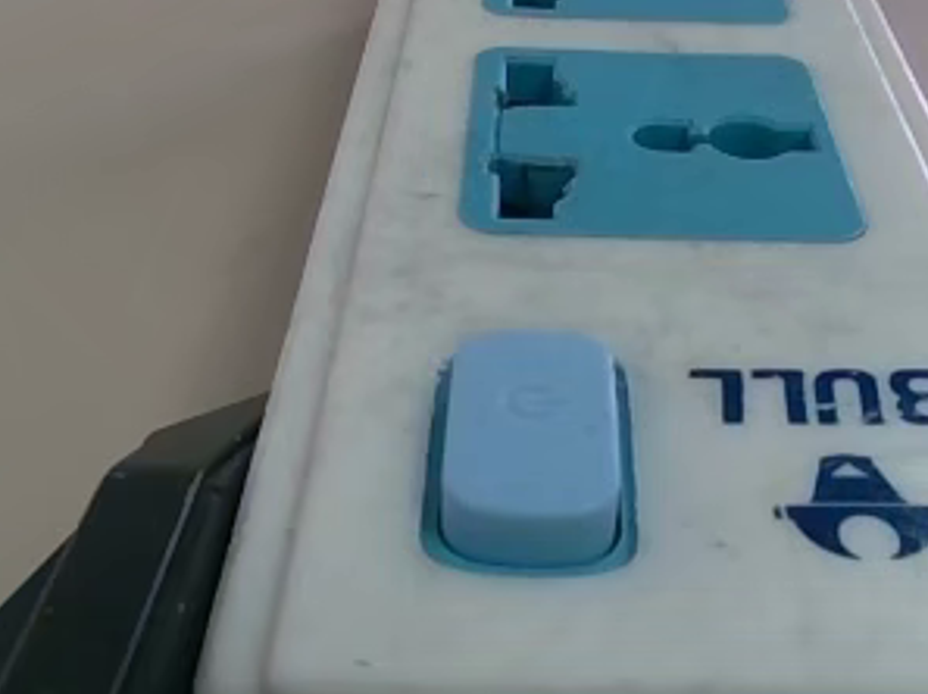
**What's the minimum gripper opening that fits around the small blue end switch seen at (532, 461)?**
0.011m

